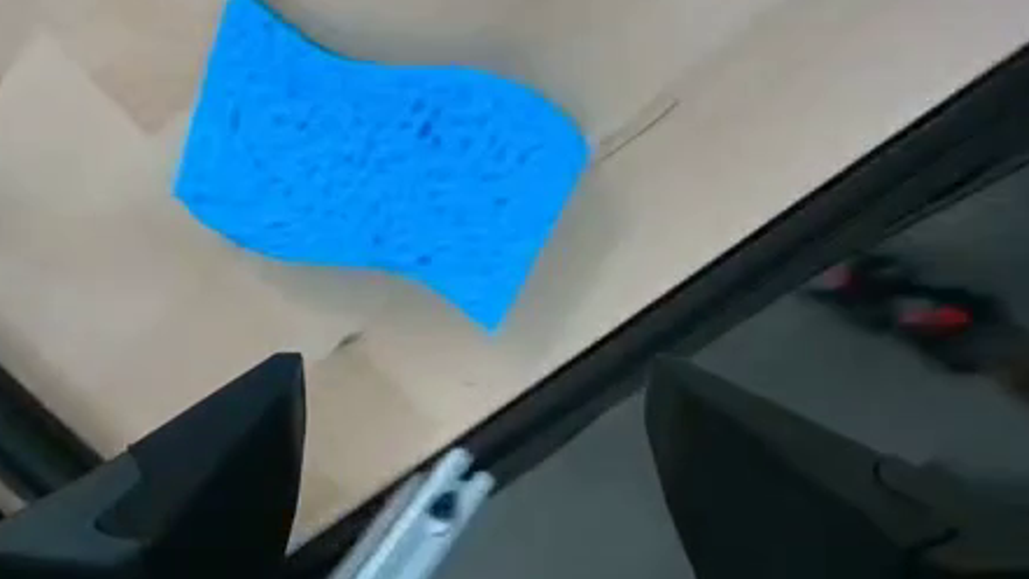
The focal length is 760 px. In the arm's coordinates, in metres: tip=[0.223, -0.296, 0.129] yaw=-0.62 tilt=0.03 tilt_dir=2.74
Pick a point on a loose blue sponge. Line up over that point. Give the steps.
Loose blue sponge: at (376, 162)
Spot straight below the gripper: (464, 190)
Error right in the image ≈ -0.025 m
Error up in the image ≈ 0.008 m
Image right, in the arm's axes = (cos(yaw), sin(yaw)) = (cos(-0.62), sin(-0.62)) = (0.814, -0.581)
Image up, in the arm's axes = (-sin(yaw), cos(yaw)) = (0.581, 0.814)
Move = error right · image right + error up · image up = -0.025 · (0.814, -0.581) + 0.008 · (0.581, 0.814) = (-0.016, 0.021) m
Goal = tip + move = (0.223, -0.296) + (-0.016, 0.021) = (0.207, -0.275) m
Distance to move = √((-0.016)² + 0.021²) = 0.026 m
Lined up to begin with (within 0.02 m)? 0.026 ≥ 0.02, so no
